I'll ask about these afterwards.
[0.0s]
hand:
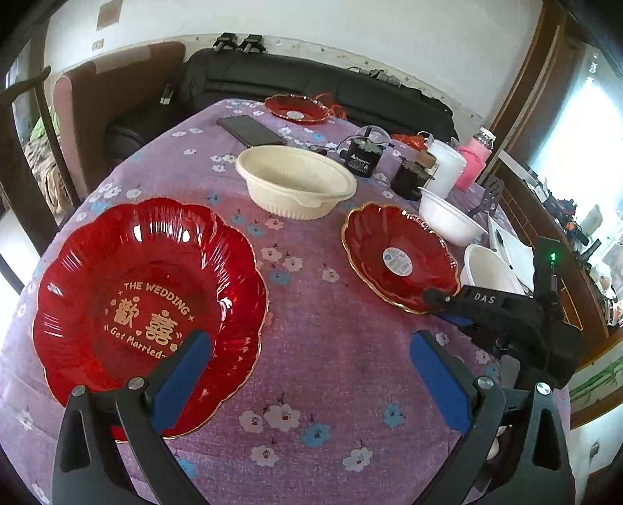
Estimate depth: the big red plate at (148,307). 17.1 centimetres
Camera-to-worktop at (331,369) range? 18.8 centimetres
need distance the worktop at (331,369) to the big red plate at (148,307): 16.8 centimetres
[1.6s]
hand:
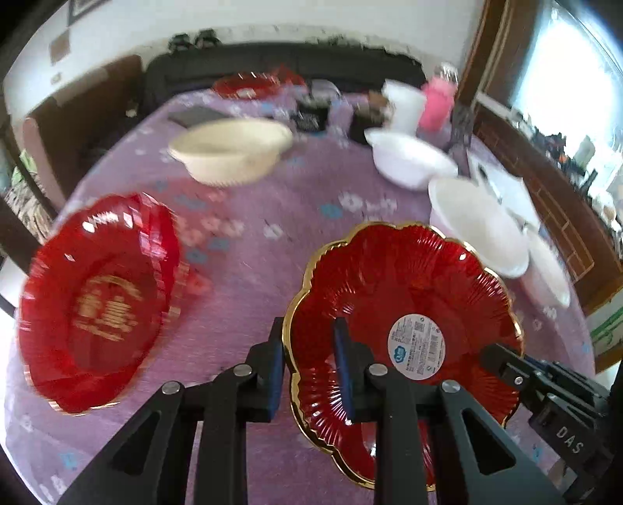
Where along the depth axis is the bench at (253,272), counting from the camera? 20.3 centimetres
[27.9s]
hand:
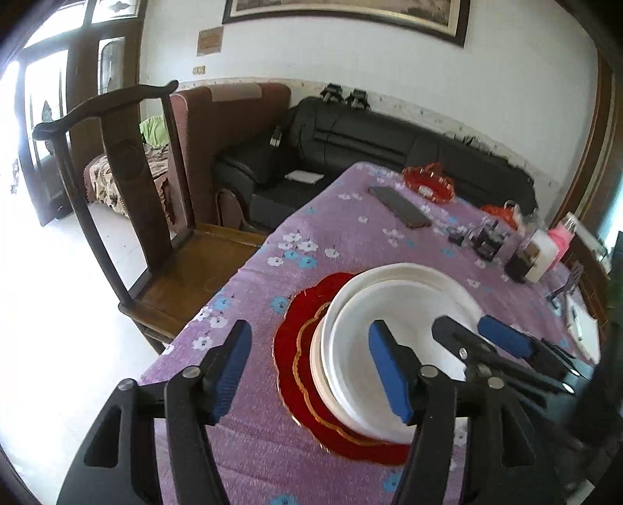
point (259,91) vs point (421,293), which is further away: Point (259,91)
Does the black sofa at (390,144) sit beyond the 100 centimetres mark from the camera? Yes
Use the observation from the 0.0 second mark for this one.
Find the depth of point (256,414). 14.9 centimetres
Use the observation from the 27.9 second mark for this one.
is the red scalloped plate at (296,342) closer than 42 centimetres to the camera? Yes
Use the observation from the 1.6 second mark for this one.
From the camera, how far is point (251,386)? 7.2 centimetres
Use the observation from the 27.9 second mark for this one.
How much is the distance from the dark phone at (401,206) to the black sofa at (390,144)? 105.1 centimetres
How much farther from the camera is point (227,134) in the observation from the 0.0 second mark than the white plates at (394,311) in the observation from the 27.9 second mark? 18.8 centimetres
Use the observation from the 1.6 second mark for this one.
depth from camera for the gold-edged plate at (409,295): 14.9 centimetres
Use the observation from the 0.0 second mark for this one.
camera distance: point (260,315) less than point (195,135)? Yes
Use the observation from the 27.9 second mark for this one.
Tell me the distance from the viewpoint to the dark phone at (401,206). 50.1 centimetres
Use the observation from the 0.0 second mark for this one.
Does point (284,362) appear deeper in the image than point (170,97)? No
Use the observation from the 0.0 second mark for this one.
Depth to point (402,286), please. 26.5 centimetres
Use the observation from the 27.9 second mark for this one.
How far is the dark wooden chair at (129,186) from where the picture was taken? 45.0 centimetres
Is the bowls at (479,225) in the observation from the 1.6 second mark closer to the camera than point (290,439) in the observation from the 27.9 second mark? No
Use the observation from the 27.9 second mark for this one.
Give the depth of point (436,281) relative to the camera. 19.9 centimetres
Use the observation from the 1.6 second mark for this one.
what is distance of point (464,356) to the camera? 13.2 centimetres
